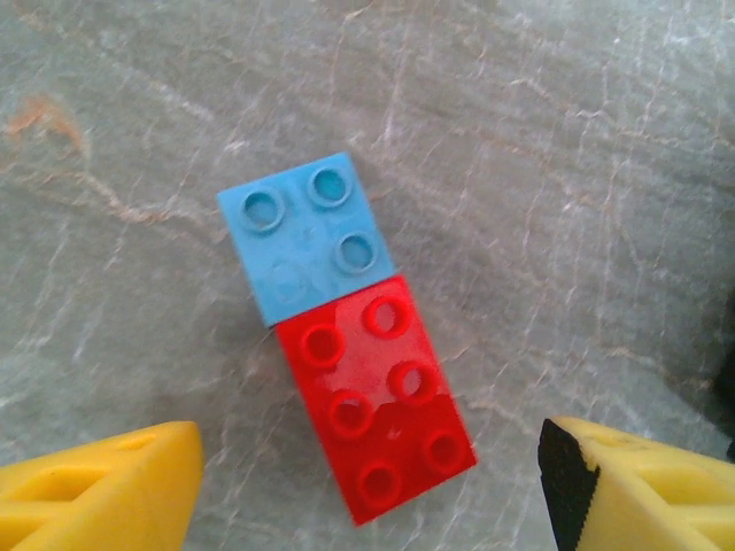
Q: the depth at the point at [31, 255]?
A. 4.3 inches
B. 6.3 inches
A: A
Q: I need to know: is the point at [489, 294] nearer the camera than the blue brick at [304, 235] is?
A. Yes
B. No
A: B
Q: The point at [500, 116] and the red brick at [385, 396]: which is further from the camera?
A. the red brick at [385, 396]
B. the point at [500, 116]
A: B
